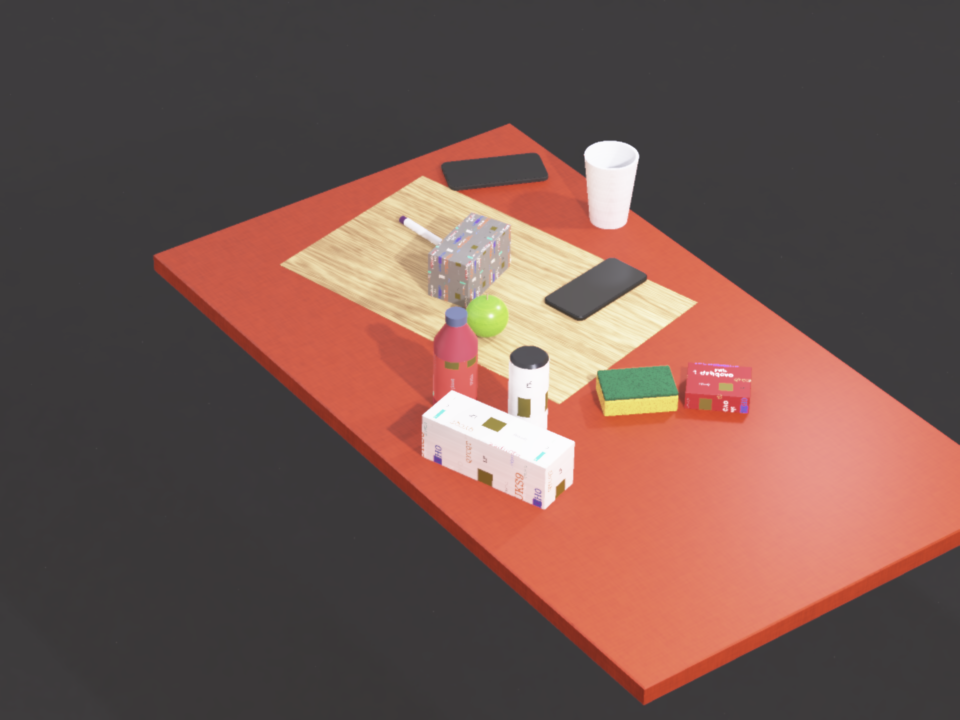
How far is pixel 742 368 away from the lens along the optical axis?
4000 mm

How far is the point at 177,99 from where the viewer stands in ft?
20.950

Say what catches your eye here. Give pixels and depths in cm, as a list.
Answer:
- phone (595,289): 418.5 cm
- bottle (455,357): 389.1 cm

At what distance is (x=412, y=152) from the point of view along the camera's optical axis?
244.94 inches

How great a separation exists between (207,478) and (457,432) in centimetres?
156.3

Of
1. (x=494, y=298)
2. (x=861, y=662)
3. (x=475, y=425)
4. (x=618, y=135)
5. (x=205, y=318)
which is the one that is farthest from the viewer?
(x=618, y=135)

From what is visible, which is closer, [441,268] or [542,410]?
[542,410]

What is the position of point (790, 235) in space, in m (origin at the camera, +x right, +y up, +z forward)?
(0.644, 0.258, 5.982)

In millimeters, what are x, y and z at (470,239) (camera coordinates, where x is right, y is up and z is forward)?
(-14, 174, 4167)

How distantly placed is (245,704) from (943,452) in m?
1.434

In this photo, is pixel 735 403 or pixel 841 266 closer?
pixel 735 403

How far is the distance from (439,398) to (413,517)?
1.292 metres

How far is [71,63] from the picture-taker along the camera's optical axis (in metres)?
6.506

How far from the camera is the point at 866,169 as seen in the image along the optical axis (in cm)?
619.5

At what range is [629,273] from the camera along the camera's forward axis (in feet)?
13.846

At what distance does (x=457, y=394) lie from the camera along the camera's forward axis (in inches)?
152.35

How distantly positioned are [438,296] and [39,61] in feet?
8.483

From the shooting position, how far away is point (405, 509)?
522.9 centimetres
